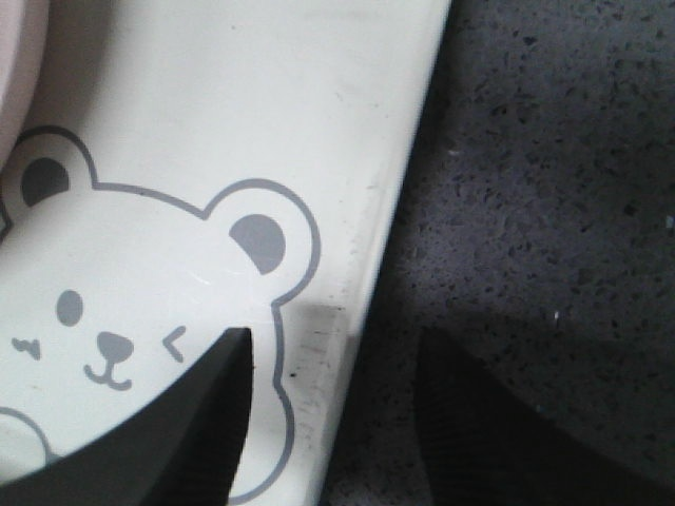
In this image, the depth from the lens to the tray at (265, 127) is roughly 14.2 cm.
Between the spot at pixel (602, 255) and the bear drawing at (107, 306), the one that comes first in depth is the spot at pixel (602, 255).
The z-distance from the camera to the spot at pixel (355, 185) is 13.7 cm.
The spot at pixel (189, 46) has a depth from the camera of 14.7 cm.
